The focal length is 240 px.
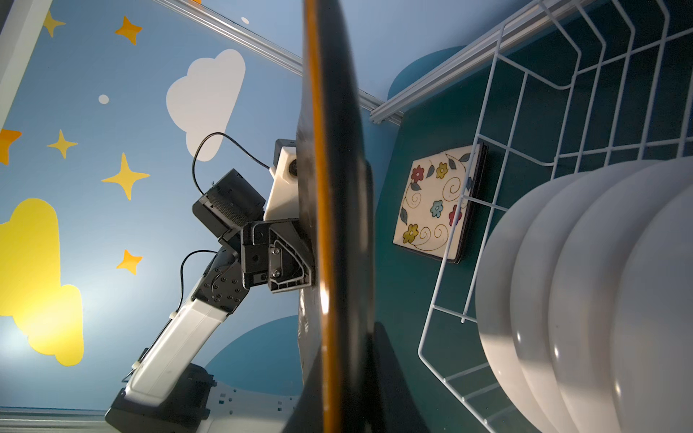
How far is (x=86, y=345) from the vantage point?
62.9 centimetres

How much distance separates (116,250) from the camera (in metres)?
0.640

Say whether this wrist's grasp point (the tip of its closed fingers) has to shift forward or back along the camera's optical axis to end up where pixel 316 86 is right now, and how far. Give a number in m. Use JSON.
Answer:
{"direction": "back", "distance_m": 0.033}

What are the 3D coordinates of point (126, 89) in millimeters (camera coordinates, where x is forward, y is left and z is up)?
(630, 580, 263)

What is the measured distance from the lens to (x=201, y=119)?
27.14 inches

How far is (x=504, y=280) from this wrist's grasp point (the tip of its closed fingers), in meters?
0.139

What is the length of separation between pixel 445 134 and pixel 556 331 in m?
0.504

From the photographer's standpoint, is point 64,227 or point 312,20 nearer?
point 312,20

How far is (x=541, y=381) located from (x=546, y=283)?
0.057 m

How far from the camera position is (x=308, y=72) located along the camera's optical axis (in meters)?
0.067

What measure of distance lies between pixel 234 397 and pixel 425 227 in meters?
0.470

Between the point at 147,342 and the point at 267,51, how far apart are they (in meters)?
0.846

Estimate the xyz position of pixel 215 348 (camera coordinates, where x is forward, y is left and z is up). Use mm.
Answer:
(725, 400, -425)

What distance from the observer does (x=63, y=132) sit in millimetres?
594

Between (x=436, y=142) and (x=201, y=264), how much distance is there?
72.8 centimetres

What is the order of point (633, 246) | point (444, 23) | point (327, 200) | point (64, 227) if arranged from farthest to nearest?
point (64, 227)
point (444, 23)
point (633, 246)
point (327, 200)

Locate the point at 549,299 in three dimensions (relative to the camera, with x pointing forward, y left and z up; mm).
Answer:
(148, -123, -59)

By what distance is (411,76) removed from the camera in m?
0.658

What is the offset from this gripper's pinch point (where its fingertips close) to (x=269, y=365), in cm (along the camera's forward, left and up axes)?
(68.6, 25.4, -45.7)

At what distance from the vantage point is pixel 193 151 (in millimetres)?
687

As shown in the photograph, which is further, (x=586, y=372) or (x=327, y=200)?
(x=586, y=372)

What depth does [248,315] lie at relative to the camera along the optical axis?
2.469ft

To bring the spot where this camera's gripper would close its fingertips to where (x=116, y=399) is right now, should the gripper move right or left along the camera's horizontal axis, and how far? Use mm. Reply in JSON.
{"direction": "left", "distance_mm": 316}

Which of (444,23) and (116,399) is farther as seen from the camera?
(444,23)

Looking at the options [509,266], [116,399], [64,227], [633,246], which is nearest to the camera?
[633,246]

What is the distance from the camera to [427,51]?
55.3cm

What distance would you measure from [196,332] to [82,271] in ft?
1.838
